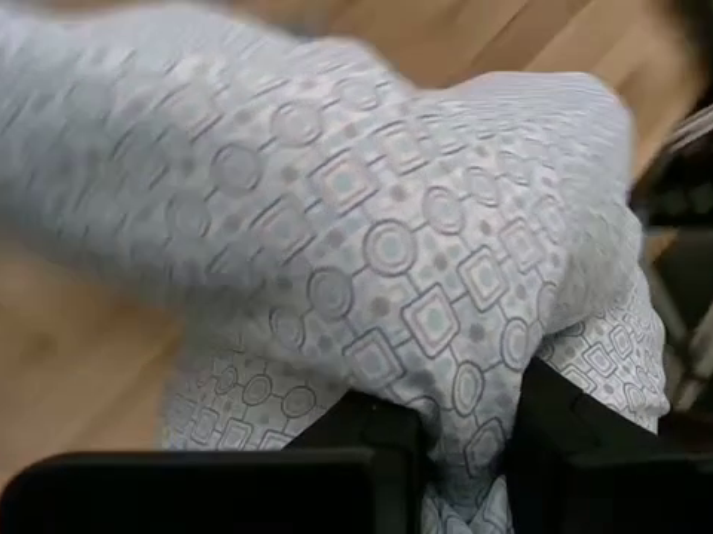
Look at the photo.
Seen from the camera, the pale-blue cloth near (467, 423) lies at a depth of 7.2cm.
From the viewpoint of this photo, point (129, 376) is 32.4cm away.
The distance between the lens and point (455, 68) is 41.4cm.
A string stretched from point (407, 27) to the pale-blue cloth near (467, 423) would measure 39.0cm.
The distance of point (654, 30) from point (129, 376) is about 63.5cm.
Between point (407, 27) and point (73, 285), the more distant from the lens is point (407, 27).
